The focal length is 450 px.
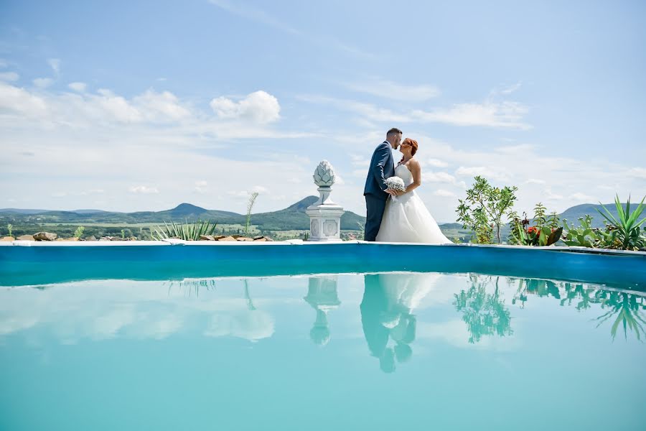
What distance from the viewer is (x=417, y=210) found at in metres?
6.72

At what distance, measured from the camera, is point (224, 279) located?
202 inches

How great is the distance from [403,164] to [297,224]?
5.04 meters

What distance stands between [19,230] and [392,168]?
621 cm

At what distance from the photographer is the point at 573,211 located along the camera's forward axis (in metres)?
8.04

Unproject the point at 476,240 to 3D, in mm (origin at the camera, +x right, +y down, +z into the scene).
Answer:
(3330, 536, 9727)

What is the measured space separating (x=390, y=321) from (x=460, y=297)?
4.22ft

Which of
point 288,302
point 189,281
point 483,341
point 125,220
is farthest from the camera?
point 125,220

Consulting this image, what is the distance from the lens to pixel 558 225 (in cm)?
810

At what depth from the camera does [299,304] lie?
144 inches

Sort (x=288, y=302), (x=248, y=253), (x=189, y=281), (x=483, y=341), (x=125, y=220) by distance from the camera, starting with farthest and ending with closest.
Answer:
(x=125, y=220), (x=248, y=253), (x=189, y=281), (x=288, y=302), (x=483, y=341)

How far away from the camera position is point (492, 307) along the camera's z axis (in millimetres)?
3771

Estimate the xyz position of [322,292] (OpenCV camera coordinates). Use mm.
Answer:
(-3, 731, 4301)

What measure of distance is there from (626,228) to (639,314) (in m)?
3.41

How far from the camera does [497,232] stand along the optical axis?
965cm

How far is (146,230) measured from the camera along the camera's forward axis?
26.5ft

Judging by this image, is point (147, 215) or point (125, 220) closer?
point (125, 220)

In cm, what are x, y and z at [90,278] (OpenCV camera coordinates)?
(-264, 71, 509)

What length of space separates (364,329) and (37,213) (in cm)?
1730

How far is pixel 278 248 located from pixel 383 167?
6.34 ft

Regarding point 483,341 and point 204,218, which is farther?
point 204,218

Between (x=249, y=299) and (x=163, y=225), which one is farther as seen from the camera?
(x=163, y=225)

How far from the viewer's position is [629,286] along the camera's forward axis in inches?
205
